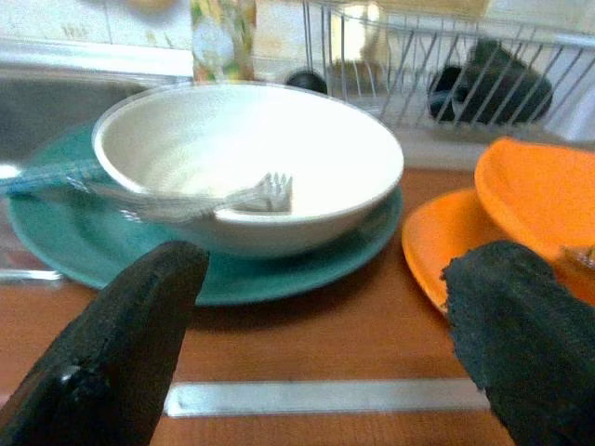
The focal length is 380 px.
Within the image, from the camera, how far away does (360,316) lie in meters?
0.194

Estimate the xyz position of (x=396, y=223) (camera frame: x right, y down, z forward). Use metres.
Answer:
(0.059, 0.002, 0.220)

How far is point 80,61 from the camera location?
1.820ft

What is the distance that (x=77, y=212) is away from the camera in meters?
0.220

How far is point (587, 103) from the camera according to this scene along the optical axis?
1.252 ft

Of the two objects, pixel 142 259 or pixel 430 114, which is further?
pixel 430 114

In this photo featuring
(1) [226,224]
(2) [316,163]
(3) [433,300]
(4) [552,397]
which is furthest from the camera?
(2) [316,163]

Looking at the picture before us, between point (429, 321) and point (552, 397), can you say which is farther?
point (429, 321)

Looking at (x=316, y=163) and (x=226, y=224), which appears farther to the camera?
(x=316, y=163)

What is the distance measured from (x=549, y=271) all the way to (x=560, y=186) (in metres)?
0.220

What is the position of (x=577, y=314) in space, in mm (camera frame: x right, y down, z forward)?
(48, 16, 63)

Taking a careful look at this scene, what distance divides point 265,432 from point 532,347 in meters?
0.111

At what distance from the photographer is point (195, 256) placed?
3.69 inches

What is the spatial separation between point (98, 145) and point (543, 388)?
189mm

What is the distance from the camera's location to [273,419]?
148mm

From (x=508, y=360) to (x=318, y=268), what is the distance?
4.63 inches

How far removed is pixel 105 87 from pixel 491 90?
488 mm

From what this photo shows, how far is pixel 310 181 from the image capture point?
0.254 metres

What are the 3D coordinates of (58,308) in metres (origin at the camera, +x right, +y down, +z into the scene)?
(-0.118, 0.044, 0.184)

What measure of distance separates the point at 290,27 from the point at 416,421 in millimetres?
569

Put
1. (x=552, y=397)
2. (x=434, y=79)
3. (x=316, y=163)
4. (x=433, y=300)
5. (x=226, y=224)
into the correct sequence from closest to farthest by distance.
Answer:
(x=552, y=397) → (x=226, y=224) → (x=433, y=300) → (x=316, y=163) → (x=434, y=79)

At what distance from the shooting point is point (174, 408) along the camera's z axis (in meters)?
0.149

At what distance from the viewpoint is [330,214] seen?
151 mm
